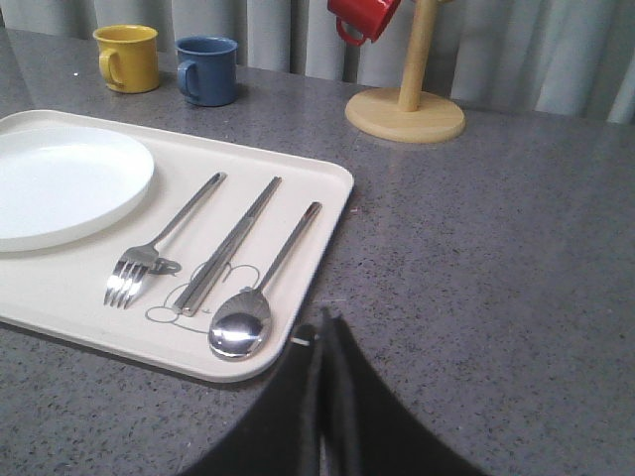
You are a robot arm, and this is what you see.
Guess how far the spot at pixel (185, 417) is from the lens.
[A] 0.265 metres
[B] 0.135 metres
A
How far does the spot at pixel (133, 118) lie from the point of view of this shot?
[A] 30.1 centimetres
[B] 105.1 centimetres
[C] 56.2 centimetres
C
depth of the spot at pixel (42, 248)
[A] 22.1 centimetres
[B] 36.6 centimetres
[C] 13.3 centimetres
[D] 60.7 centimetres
B
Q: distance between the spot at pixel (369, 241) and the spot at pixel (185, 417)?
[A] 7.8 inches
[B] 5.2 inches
A
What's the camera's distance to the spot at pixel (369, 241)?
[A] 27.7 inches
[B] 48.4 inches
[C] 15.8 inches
C
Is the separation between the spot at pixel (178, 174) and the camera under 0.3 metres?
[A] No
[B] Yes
A
